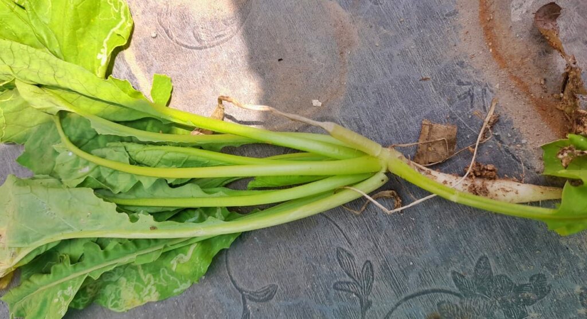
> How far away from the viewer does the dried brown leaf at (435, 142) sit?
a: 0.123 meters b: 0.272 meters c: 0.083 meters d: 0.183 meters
b
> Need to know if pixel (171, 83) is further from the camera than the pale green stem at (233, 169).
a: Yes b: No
a
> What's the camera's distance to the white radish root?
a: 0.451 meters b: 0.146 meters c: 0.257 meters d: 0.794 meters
c
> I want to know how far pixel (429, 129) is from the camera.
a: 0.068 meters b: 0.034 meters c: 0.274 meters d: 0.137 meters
c
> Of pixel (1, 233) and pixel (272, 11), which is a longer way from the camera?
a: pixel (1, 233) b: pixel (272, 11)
b
